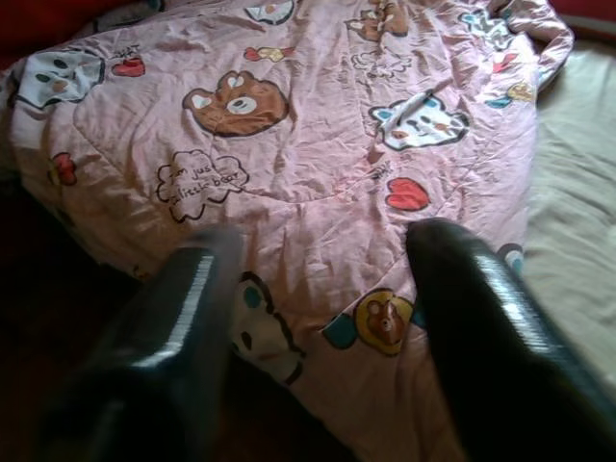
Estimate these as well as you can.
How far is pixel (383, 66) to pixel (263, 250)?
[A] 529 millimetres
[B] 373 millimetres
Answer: [A]
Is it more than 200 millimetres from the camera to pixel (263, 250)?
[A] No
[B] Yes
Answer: [B]
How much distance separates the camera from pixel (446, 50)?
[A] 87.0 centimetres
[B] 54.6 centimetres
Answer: [A]
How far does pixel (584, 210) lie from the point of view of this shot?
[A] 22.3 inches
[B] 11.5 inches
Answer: [A]
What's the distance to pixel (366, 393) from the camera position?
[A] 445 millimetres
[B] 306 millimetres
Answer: [A]
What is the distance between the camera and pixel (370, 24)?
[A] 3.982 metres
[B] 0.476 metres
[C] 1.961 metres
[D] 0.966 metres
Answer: [D]
